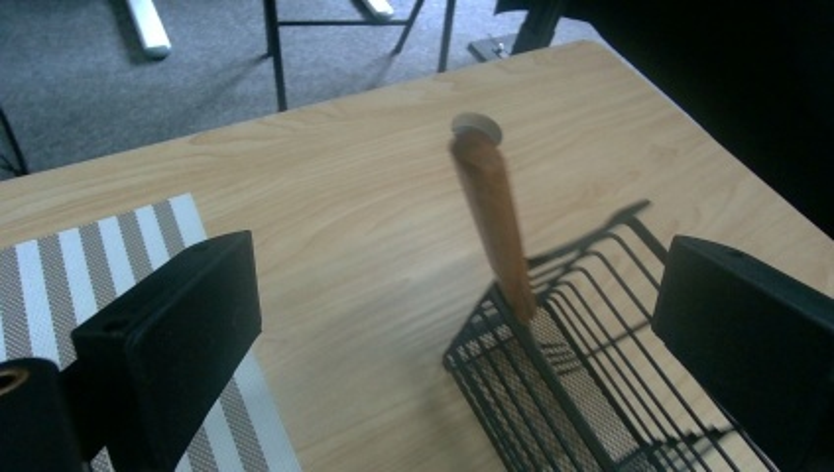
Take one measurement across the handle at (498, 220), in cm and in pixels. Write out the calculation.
Physical size ≈ 1.2 cm
Edges: (476, 225), (518, 216)
Apparent size = √((518 - 476)² + (225 - 216)²) = 43 px
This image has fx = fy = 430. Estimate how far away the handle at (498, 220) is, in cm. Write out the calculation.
Depth = focal length × physical size / apparent size = 430 × 1.2 / 43 = 12.0 cm
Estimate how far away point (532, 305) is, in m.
0.165
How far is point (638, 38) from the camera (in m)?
1.232
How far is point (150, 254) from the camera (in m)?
0.280
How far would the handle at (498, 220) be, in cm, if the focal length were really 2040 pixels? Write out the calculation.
Depth = focal length × physical size / apparent size = 2040 × 1.2 / 43 = 56.9 cm
